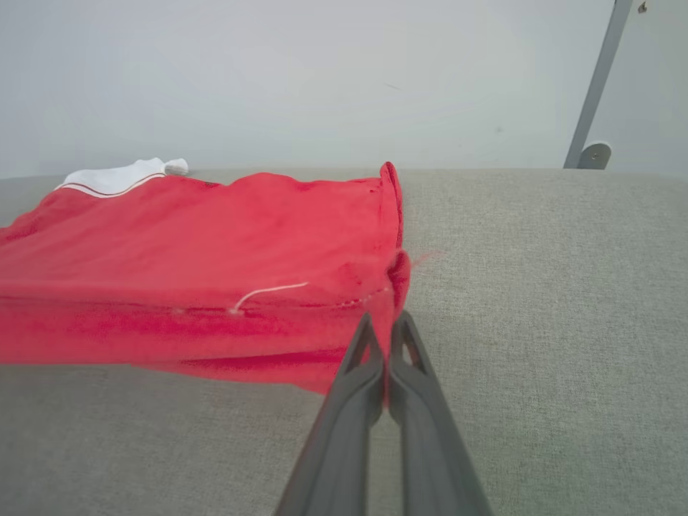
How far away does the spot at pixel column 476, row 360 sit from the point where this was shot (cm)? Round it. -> 22 cm
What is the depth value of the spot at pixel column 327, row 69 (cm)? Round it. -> 43 cm
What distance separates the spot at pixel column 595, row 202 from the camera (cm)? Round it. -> 28 cm
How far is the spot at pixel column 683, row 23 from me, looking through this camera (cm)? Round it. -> 32 cm
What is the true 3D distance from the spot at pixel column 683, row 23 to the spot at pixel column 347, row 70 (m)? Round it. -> 0.37 m
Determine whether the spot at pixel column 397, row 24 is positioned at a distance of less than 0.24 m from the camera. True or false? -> false
